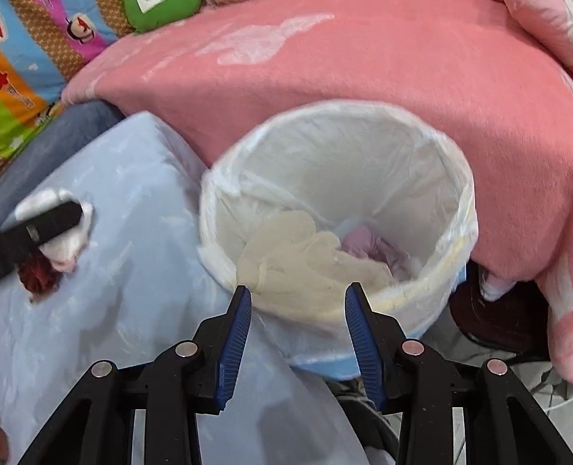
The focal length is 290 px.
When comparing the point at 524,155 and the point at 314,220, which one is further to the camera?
the point at 314,220

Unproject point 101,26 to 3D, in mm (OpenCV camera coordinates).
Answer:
(-782, -843, 788)

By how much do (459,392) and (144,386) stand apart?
3.45 inches

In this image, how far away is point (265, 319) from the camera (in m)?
0.208

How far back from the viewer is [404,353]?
7.4cm

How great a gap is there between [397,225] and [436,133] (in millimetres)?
163

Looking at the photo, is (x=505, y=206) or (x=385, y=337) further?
(x=505, y=206)

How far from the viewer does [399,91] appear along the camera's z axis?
275 millimetres

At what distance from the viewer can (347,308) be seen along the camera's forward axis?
4.70 inches

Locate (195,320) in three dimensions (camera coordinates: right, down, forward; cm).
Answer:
(-7.0, 6.7, 20.8)

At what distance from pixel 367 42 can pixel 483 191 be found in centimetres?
27.4

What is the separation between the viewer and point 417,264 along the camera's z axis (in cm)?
36.1

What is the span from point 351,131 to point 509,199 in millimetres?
207

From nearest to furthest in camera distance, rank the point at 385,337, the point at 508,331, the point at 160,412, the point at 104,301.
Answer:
the point at 160,412, the point at 385,337, the point at 104,301, the point at 508,331

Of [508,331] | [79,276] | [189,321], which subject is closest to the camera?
[189,321]

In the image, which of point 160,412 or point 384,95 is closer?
point 160,412

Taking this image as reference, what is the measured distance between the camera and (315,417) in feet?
0.515

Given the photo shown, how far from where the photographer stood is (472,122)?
0.240 meters

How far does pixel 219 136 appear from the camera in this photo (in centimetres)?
48.4

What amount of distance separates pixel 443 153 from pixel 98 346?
36.6cm

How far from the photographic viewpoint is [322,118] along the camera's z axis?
0.317m

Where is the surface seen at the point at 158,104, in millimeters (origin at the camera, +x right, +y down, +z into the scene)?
(-264, -258, 513)

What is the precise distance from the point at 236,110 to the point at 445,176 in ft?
1.034
